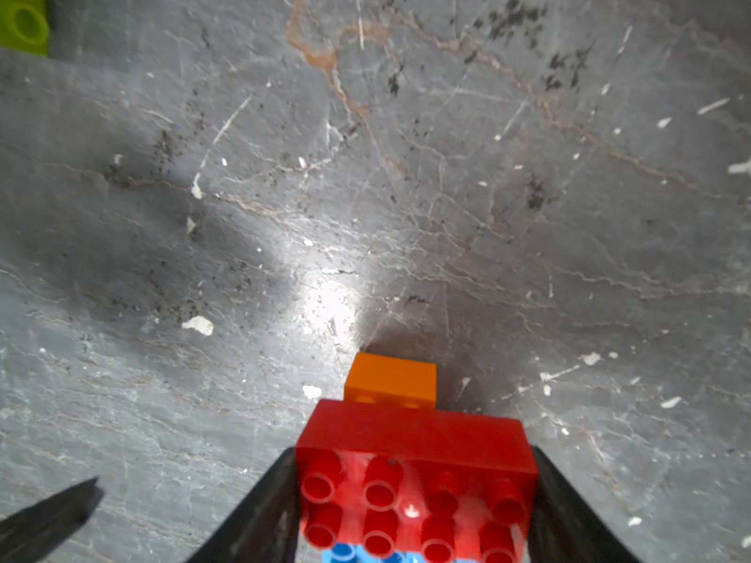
In the left-right direction, the orange brick @ (391, 381) is displaced from the claw by 1.0 cm to the left.
The along-axis distance from the fingertips to the orange brick @ (391, 381) works out to 2.1 cm.
Distance from the fingertips to the red brick @ (415, 478): 1.2 cm.
